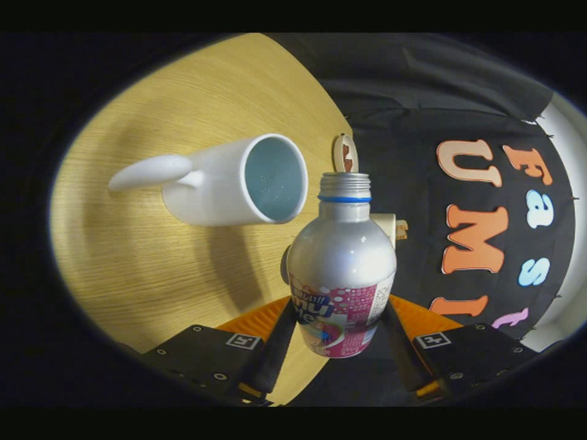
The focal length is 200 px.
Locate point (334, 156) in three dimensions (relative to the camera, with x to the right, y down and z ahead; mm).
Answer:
(113, -215, 544)

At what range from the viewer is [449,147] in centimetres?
59.1

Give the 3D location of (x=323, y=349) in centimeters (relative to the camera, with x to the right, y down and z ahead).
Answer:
(1.6, 11.3, 11.7)

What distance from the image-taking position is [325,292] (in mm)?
96

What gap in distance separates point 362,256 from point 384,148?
0.82 m

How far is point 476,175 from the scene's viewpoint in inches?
20.61

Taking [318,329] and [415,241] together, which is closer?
[318,329]

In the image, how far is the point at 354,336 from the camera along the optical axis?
0.11 metres

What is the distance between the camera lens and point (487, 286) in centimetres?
44.4

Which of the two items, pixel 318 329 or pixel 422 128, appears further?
pixel 422 128

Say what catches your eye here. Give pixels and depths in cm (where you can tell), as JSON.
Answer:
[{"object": "silver bottle", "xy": [341, 256], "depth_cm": 9.3}, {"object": "wooden table", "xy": [139, 268]}, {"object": "small round wooden coaster", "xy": [345, 153]}, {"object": "black cloth wall", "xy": [426, 110], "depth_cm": 63.8}, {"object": "white cup", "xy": [224, 184]}]

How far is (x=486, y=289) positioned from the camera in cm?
44.2

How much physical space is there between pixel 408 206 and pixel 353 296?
2.345ft

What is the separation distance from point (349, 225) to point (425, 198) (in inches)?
28.56

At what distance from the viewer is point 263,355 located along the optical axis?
67 mm

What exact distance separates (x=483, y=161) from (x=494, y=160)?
0.07 meters

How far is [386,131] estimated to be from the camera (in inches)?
28.87
